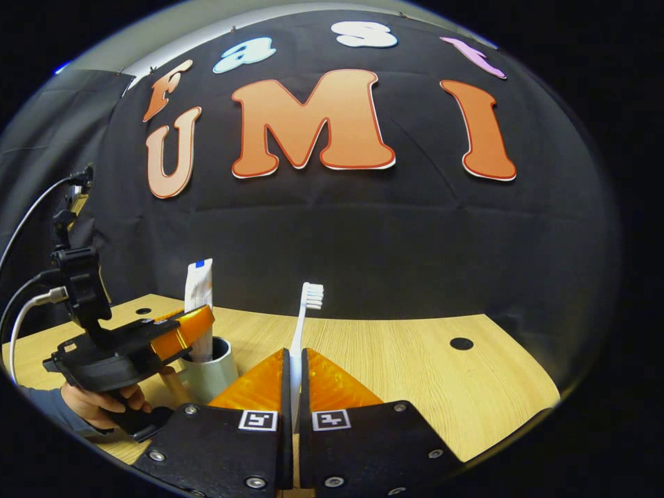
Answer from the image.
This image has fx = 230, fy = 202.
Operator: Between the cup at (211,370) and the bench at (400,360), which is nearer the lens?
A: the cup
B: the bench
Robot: A
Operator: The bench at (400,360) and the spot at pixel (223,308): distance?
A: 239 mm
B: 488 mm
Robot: B
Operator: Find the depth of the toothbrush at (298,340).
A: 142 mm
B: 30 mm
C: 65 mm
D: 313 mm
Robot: A
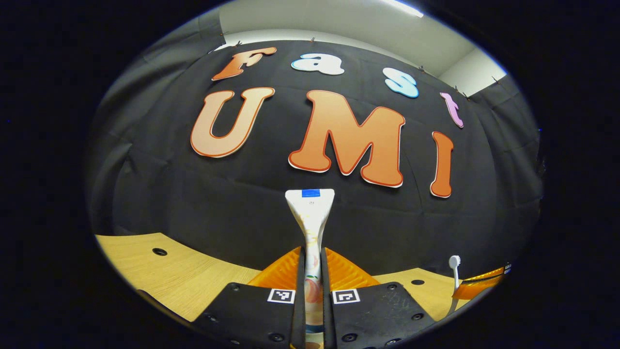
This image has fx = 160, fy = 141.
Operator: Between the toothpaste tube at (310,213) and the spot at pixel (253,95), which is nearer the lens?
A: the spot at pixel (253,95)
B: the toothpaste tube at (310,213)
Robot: B
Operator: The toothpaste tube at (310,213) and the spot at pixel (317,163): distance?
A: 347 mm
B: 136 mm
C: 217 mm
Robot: A
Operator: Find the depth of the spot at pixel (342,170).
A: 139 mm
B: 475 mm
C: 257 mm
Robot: B
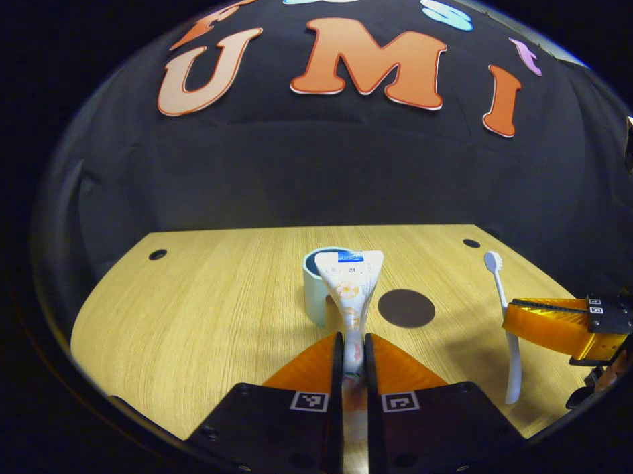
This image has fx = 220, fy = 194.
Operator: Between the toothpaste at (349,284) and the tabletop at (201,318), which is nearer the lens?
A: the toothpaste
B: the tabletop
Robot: A
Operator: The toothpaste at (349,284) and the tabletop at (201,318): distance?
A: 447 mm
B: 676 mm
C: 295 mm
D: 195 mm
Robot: C
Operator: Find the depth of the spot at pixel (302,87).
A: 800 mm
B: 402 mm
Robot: B
